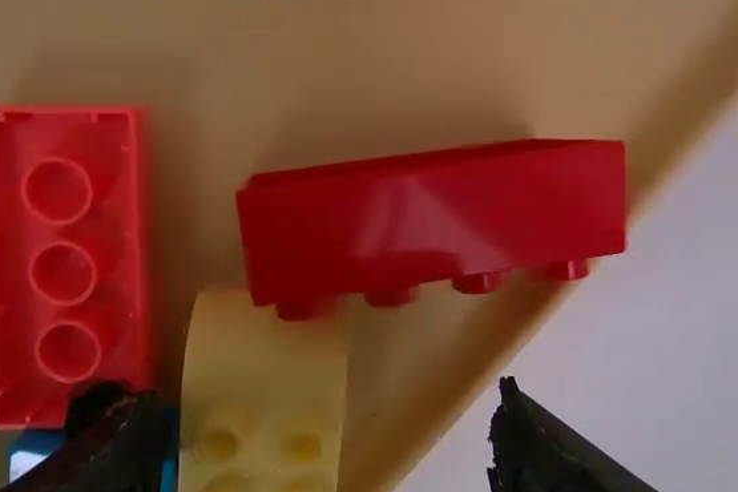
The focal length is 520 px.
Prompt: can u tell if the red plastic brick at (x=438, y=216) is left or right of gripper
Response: right

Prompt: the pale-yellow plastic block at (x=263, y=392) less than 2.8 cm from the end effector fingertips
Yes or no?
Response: yes

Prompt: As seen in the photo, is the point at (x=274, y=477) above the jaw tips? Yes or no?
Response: no

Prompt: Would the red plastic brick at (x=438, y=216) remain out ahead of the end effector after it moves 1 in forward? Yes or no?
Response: no

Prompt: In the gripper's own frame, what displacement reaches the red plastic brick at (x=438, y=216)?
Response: 1.9 cm to the right, then 3.6 cm up, then 1.0 cm forward

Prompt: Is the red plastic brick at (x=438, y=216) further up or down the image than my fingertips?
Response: up

